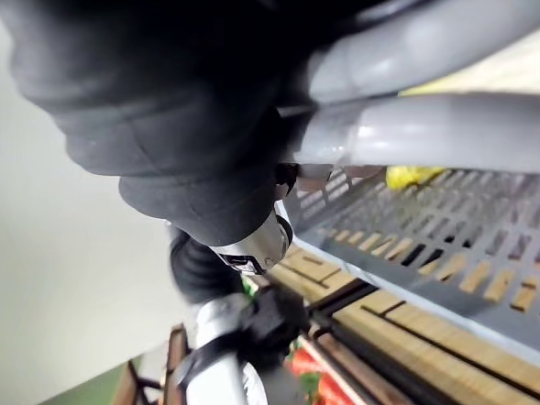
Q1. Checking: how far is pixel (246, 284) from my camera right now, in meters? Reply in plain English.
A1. The depth of pixel (246, 284) is 0.275 m.

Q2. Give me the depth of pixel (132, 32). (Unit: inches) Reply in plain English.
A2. Pixel (132, 32) appears at a camera distance of 1.6 in.

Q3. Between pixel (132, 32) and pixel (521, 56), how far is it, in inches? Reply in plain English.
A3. Going straight from pixel (521, 56) to pixel (132, 32) covers 3.3 in.

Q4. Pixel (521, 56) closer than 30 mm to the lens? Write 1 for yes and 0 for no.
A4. 0

